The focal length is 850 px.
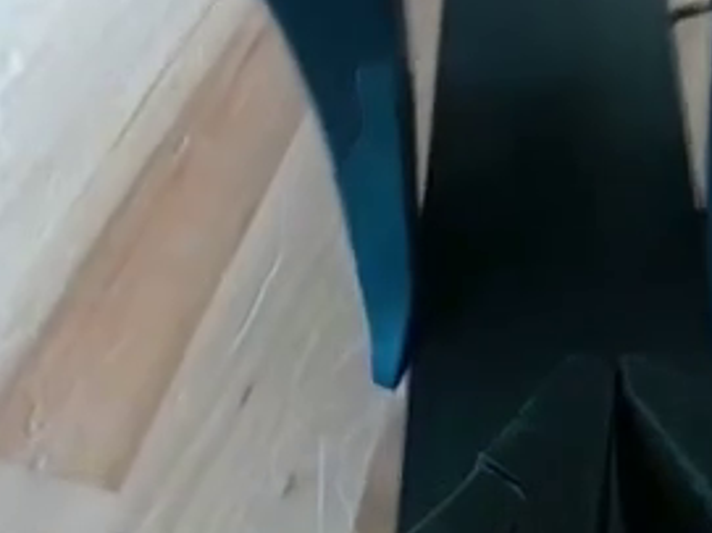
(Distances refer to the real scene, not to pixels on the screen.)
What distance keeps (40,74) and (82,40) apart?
0.016 metres

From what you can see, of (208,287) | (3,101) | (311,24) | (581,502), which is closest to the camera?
(581,502)

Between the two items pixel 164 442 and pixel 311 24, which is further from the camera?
pixel 164 442

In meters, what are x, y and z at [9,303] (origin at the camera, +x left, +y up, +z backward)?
(0.071, -0.007, -0.195)

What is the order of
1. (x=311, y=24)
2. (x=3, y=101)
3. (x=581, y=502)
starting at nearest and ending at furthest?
(x=581, y=502)
(x=311, y=24)
(x=3, y=101)

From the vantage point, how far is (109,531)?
0.169 metres

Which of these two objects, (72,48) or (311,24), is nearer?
(311,24)

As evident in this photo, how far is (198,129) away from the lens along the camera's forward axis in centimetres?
22.6

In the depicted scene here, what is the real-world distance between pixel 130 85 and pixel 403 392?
0.111 m

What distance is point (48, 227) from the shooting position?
0.677 ft

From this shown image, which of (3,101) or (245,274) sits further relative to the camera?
(3,101)

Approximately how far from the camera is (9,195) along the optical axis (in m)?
0.211

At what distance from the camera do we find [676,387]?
0.088m

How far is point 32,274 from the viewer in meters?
0.199

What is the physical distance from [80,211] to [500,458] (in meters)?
0.157

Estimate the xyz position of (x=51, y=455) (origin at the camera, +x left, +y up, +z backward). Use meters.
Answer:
(0.056, -0.036, -0.176)

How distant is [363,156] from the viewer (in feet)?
0.412

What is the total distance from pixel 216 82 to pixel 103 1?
0.043 m

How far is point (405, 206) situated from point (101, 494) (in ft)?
0.286

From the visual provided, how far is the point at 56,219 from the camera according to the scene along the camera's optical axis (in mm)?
208

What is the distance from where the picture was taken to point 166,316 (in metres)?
0.195

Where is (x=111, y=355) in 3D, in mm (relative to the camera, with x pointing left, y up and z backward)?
(49, -18, -189)

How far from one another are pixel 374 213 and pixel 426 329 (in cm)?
2.2
